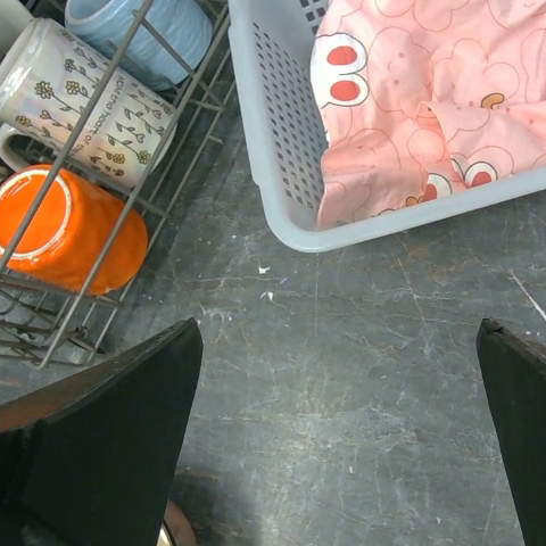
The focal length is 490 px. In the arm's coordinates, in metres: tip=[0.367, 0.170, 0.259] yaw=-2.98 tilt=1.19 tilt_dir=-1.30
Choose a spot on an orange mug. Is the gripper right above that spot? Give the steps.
Orange mug: at (69, 230)
Spot straight below the gripper: (426, 386)
Error right in the image ~ -0.235 m
Error up in the image ~ 0.104 m
Image right, in the arm's axes = (cos(yaw), sin(yaw)) = (cos(-2.98), sin(-2.98)) = (-0.987, -0.161)
Image up, in the arm's axes = (-sin(yaw), cos(yaw)) = (0.161, -0.987)
Move = error right * image right + error up * image up = -0.235 * (-0.987, -0.161) + 0.104 * (0.161, -0.987) = (0.249, -0.065) m
Goal = tip + move = (0.367, 0.170) + (0.249, -0.065) = (0.616, 0.105) m
Distance to move = sqrt(0.249**2 + (-0.065)**2) = 0.257 m
Lined up (within 0.02 m)? 0.257 >= 0.02, so no
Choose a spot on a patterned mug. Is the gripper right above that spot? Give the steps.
Patterned mug: at (49, 74)
Spot straight below the gripper: (426, 386)
Error right in the image ~ -0.241 m
Error up in the image ~ 0.212 m
Image right, in the arm's axes = (cos(yaw), sin(yaw)) = (cos(-2.98), sin(-2.98)) = (-0.987, -0.161)
Image up, in the arm's axes = (-sin(yaw), cos(yaw)) = (0.161, -0.987)
Move = error right * image right + error up * image up = -0.241 * (-0.987, -0.161) + 0.212 * (0.161, -0.987) = (0.272, -0.170) m
Goal = tip + move = (0.367, 0.170) + (0.272, -0.170) = (0.639, 0.000) m
Distance to move = sqrt(0.272**2 + (-0.170)**2) = 0.321 m
Lined up (within 0.02 m)? 0.321 >= 0.02, so no
